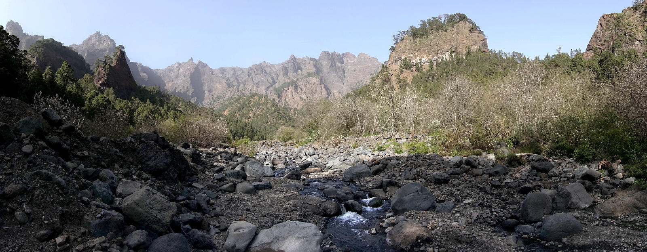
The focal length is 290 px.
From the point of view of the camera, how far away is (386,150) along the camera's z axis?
14.6 metres

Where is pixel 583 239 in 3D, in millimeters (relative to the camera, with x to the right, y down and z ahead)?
(4248, 1861, 4746)

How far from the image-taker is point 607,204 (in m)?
5.80

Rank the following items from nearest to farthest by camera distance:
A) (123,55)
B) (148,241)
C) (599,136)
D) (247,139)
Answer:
(148,241) → (599,136) → (247,139) → (123,55)

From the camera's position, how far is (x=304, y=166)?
13.1 metres

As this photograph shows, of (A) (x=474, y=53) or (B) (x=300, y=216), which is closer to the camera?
(B) (x=300, y=216)

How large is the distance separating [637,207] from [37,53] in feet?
300

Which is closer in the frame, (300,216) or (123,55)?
(300,216)

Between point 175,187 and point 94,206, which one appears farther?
point 175,187

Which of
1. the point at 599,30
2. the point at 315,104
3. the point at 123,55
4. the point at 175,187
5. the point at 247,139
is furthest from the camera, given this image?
the point at 123,55

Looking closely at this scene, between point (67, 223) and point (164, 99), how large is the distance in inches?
3073

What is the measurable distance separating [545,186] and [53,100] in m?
16.4

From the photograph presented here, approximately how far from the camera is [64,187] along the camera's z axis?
169 inches

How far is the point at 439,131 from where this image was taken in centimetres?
1472

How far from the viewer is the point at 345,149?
17.8 metres

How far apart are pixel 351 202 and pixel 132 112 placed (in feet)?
143

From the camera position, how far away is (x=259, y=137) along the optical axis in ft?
205

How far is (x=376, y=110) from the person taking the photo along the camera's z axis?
77.9 ft

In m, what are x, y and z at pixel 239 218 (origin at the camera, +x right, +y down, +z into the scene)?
(-1.72, 1.90, 5.93)

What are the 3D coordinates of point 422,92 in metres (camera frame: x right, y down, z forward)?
(14.90, -5.03, 43.75)

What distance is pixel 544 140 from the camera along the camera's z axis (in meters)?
11.0

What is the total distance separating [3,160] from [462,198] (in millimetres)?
8920

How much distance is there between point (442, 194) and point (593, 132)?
5250 millimetres
